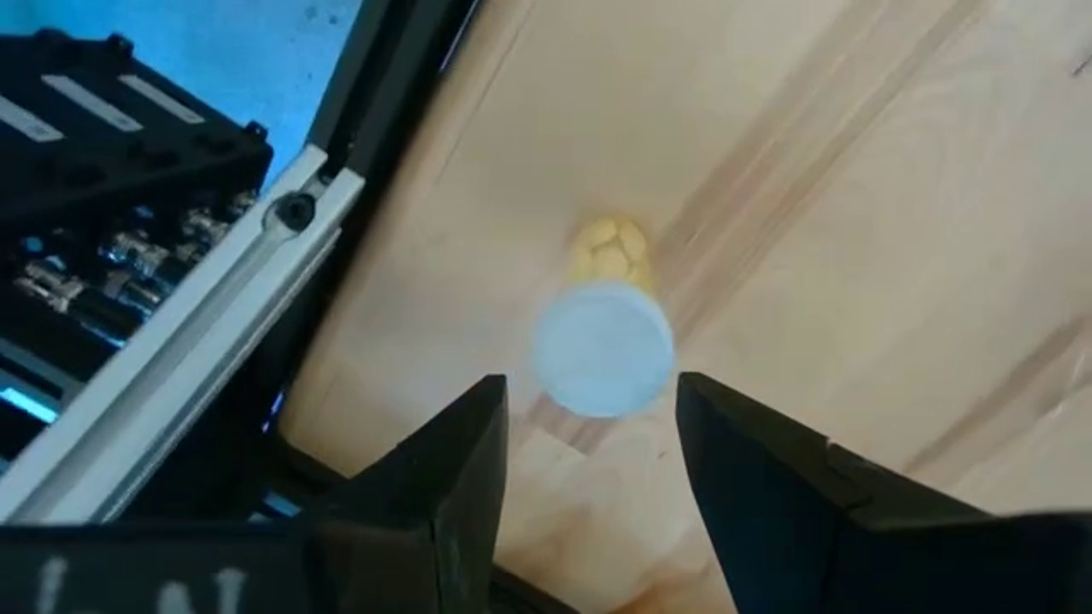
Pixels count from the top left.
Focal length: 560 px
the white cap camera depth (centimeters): 10
